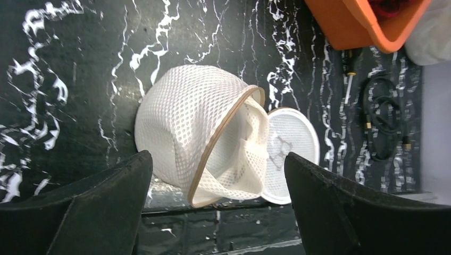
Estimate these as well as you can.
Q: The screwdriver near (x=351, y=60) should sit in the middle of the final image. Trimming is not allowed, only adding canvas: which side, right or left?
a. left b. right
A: b.
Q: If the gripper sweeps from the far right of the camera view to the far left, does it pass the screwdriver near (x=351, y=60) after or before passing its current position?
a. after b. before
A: b.
